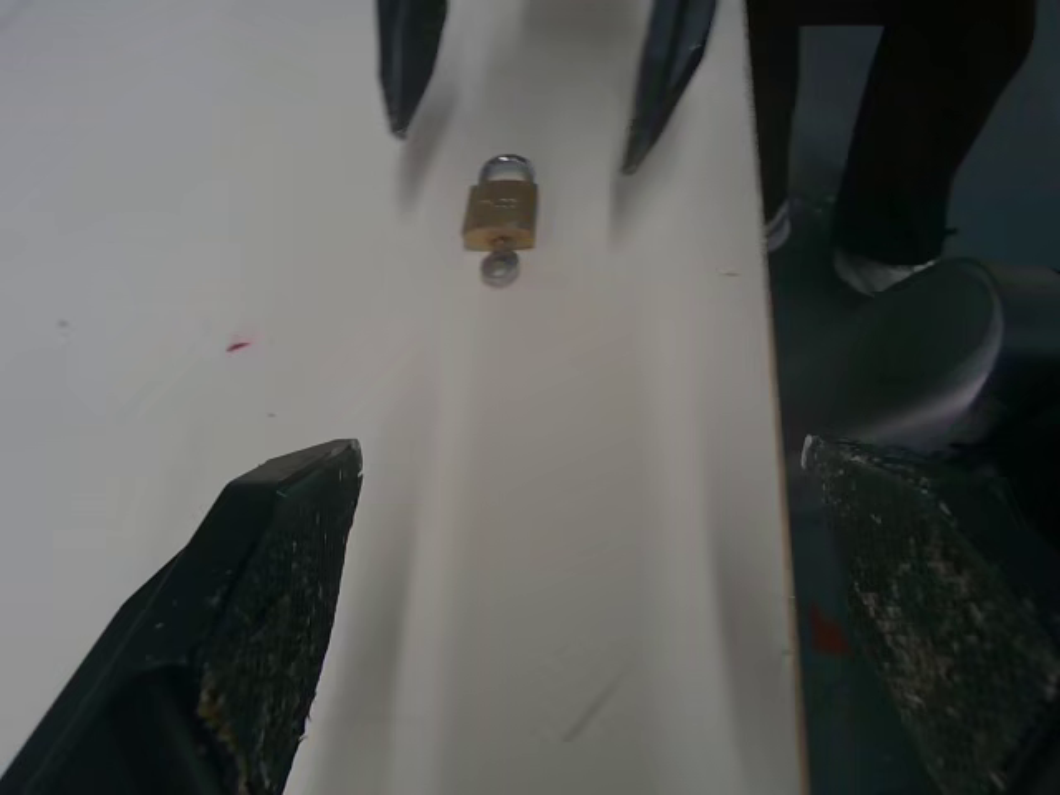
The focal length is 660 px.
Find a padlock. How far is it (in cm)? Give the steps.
Pixel: (502, 206)
Endpoints: (468, 200), (538, 206)
Span in pixels = √((538 - 468)² + (206 - 200)²) = 70 px
Real span ≈ 2.2 cm
Distance = focal length × real span / span in pixels = 660 × 2.2 / 70 = 20.7 cm
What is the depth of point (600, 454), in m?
0.17
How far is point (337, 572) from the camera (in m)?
0.09
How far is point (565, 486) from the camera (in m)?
0.17
